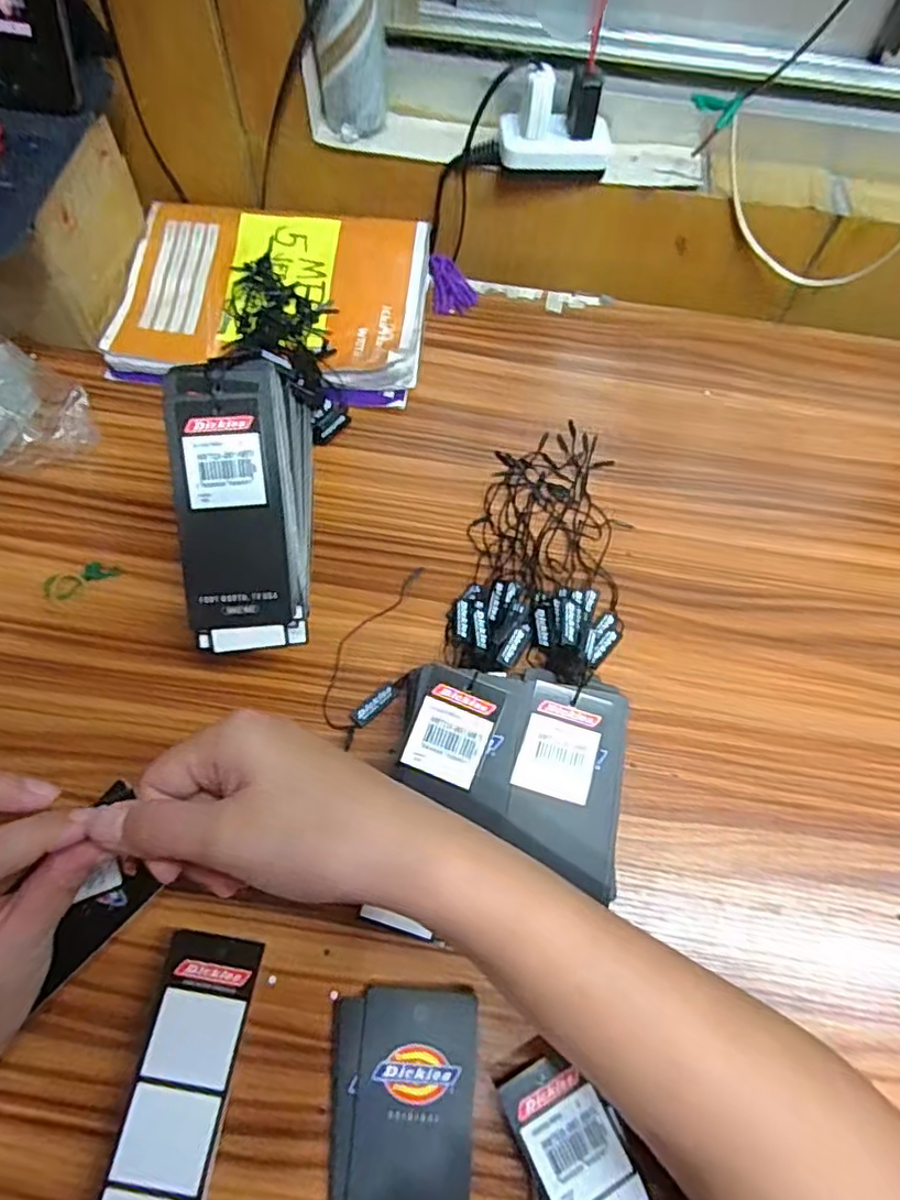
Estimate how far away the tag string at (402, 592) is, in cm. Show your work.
Endpoints: (418, 567), (343, 748)
True span ~ 10.8 cm
Span in the image = sqrt((418 - 343)**2 + (748 - 567)**2) = 196 px
Focal length ~ 660 px
Depth = focal length * true span / span in the image = 660 * 10.8 / 196 = 36.4 cm
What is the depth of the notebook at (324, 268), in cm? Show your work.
Endpoints: (125, 287), (425, 320)
True span ~ 20.9 cm
Span in the image = sqrt((425 - 125)**2 + (320 - 287)**2) = 302 px
Depth = focal length * true span / span in the image = 660 * 20.9 / 302 = 45.7 cm
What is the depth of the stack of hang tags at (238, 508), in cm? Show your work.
Endpoints: (236, 364), (267, 650)
True span ~ 14.8 cm
Span in the image = sqrt((267 - 236)**2 + (650 - 364)**2) = 288 px
Depth = focal length * true span / span in the image = 660 * 14.8 / 288 = 33.9 cm
